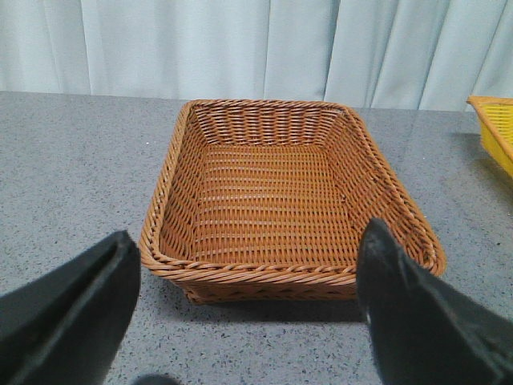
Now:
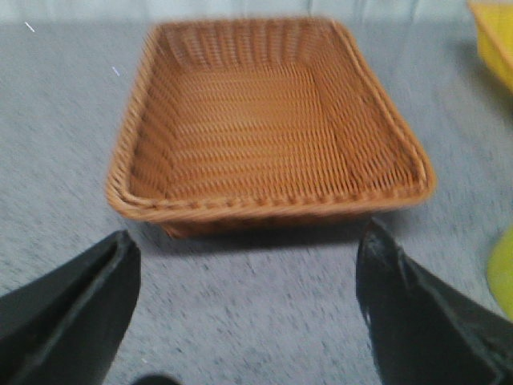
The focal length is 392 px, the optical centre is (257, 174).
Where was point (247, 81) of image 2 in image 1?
[266, 158]
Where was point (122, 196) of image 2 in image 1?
[154, 258]
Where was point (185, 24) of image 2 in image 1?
[213, 103]
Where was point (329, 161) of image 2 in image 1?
[343, 237]
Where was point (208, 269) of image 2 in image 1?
[225, 337]
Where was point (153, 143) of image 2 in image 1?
[181, 210]
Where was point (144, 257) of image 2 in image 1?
[165, 320]
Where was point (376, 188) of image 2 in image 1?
hidden
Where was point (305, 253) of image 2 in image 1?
[320, 329]
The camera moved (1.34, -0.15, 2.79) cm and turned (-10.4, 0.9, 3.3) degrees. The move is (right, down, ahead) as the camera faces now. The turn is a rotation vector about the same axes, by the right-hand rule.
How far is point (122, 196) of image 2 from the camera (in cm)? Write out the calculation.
Match in image 1: (154, 258)
Lens distortion: small
Without the rotation = (154, 258) rotated by (10.4, -0.9, -3.3) degrees = (153, 192)
Parallax in x = 153 - 122 = 31 px
Pixels from centre = 153 - 257 = -104 px
Depth = (focal length * move right - pixels from centre * move ahead) / parallax = (392 * 1.34 - (-104) * 2.79) / 31 = (525.28 - (-290.16)) / 31 = 815.44 / 31 = 26.3 cm
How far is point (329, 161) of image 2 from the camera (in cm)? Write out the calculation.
Match in image 1: (343, 237)
Lens distortion: small
Without the rotation = (343, 237) rotated by (10.4, -0.9, -3.3) degrees = (337, 160)
Parallax in x = 337 - 329 = 8 px, too small to triangulate
Estimated depth ≈ 38.5 cm
